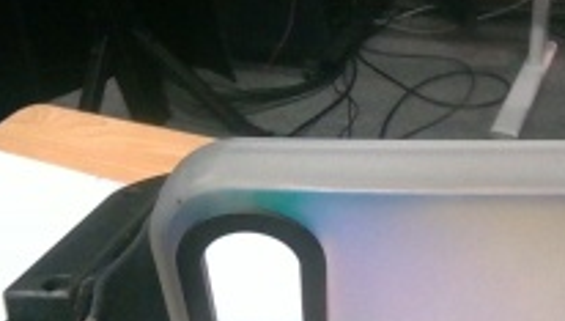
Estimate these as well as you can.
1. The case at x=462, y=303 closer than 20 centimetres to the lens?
Yes
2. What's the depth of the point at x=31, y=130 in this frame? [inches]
24.8 inches
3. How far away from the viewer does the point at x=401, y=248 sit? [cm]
6.5 centimetres
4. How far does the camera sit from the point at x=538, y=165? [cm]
6.1 centimetres
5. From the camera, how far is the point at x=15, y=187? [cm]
52.8 centimetres
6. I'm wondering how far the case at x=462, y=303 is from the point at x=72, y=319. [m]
0.044 metres
